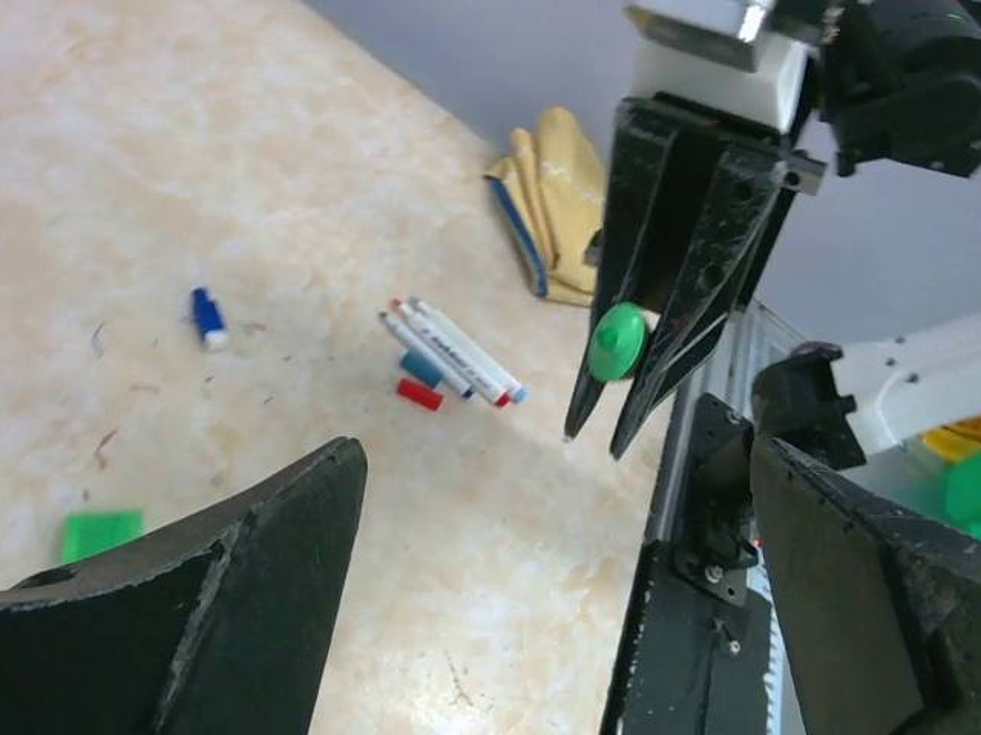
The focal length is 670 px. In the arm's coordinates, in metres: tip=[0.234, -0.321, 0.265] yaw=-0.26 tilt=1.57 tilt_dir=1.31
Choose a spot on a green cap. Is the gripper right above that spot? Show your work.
Green cap: pixel (620, 336)
Spot straight below the gripper: (303, 704)
Offset right in the image ≈ 0.037 m
Offset up in the image ≈ 0.071 m
Image right, in the arm's axes = (cos(yaw), sin(yaw)) = (cos(-0.26), sin(-0.26)) = (0.966, -0.257)
Image up, in the arm's axes = (-sin(yaw), cos(yaw)) = (0.257, 0.966)
Move = offset right · image right + offset up · image up = 0.037 · (0.966, -0.257) + 0.071 · (0.257, 0.966) = (0.054, 0.059) m
New position = tip + move = (0.234, -0.321) + (0.054, 0.059) = (0.288, -0.262) m
Distance to move = √(0.054² + 0.059²) = 0.080 m
Lined up (within 0.02 m)? 0.080 ≥ 0.02, so no
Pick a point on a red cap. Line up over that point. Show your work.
Red cap: pixel (413, 389)
Spot straight below the gripper: (303, 704)
Offset right in the image ≈ 0.024 m
Offset up in the image ≈ 0.198 m
Image right, in the arm's axes = (cos(yaw), sin(yaw)) = (cos(-0.26), sin(-0.26)) = (0.966, -0.257)
Image up, in the arm's axes = (-sin(yaw), cos(yaw)) = (0.257, 0.966)
Move = offset right · image right + offset up · image up = 0.024 · (0.966, -0.257) + 0.198 · (0.257, 0.966) = (0.074, 0.185) m
New position = tip + move = (0.234, -0.321) + (0.074, 0.185) = (0.308, -0.136) m
Distance to move = √(0.074² + 0.185²) = 0.199 m
Lined up already (within 0.02 m)? 0.199 ≥ 0.02, so no
